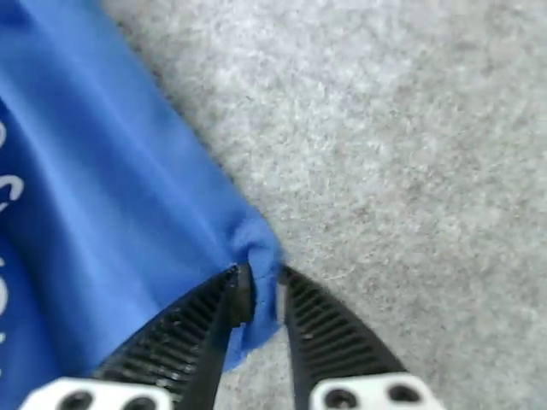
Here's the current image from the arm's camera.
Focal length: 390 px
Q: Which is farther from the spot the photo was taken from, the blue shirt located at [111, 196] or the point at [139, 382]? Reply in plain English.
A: Of the blue shirt located at [111, 196] and the point at [139, 382], the one farther from the camera is the blue shirt located at [111, 196].
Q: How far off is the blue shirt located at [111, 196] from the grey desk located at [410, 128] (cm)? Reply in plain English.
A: distance from the grey desk located at [410, 128] to the blue shirt located at [111, 196] is roughly 9.0 cm
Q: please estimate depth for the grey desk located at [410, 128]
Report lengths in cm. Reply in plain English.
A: Measured from the camera, the grey desk located at [410, 128] is 11.5 cm away.
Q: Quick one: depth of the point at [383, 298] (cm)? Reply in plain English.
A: The estimated depth of the point at [383, 298] from the camera is 12.3 cm.
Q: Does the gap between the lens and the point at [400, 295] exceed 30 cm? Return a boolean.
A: false
